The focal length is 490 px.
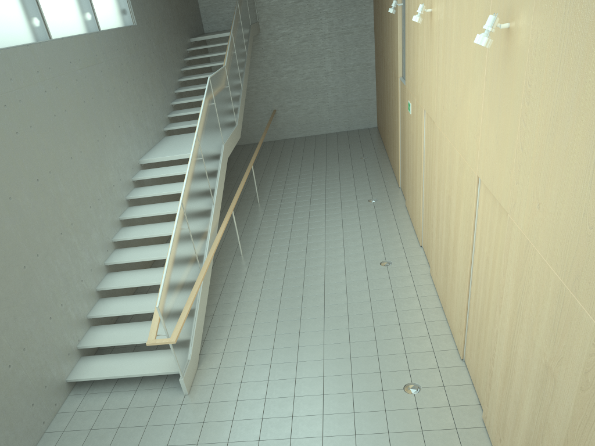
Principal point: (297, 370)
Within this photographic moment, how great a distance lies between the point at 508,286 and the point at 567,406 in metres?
1.24

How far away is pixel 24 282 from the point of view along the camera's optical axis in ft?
17.7

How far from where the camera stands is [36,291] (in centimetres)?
558

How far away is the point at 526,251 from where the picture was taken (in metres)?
3.29

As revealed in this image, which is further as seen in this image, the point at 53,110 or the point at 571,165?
the point at 53,110

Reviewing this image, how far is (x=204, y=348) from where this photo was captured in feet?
21.3

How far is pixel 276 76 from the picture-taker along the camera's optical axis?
47.3ft

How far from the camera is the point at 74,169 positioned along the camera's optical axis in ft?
21.5

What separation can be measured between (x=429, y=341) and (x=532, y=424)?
8.64ft

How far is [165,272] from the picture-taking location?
17.6 feet

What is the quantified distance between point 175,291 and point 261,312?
167cm

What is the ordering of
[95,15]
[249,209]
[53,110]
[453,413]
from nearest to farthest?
[453,413] → [53,110] → [95,15] → [249,209]

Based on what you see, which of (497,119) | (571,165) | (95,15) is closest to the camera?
(571,165)

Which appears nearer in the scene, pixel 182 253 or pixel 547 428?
pixel 547 428

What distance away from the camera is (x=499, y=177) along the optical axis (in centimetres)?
373

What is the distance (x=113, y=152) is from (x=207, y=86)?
1.80 metres

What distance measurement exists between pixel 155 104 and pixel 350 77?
715 cm

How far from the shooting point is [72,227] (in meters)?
6.43

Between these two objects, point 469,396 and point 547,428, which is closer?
point 547,428

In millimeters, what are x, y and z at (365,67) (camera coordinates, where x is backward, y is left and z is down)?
(-14163, -1942, -8699)

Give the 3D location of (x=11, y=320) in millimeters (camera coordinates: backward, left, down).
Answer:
(-5138, 2978, -519)

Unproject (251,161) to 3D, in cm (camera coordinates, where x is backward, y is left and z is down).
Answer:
(-1041, 97, -441)

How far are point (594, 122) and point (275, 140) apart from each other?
1465 centimetres
